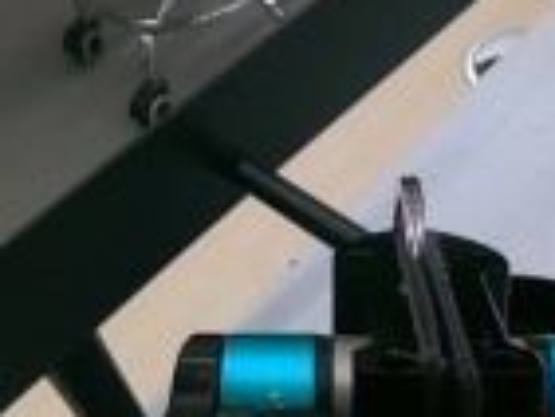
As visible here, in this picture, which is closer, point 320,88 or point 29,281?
point 29,281

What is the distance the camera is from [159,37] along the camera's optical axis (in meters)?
1.47

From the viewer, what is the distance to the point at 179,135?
131 mm

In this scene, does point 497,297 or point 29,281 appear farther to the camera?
point 29,281

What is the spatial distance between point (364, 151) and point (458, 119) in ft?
0.15

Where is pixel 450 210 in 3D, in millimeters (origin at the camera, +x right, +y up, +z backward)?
(73, -1, -355)

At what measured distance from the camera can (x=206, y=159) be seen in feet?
0.45

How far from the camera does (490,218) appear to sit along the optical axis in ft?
1.15

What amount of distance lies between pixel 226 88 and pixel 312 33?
0.063ft

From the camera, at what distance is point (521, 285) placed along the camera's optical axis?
0.29 m

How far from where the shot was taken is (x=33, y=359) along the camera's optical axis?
12.9 cm

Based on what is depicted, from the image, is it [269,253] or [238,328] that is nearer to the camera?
[238,328]

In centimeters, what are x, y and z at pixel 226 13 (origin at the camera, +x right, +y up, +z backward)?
(-7.7, 30.3, -136.7)

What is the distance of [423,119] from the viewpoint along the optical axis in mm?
407

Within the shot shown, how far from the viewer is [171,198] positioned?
135 millimetres

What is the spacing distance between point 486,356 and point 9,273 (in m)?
0.07

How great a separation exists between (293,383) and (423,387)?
0.01 metres

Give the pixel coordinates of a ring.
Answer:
(403, 210)
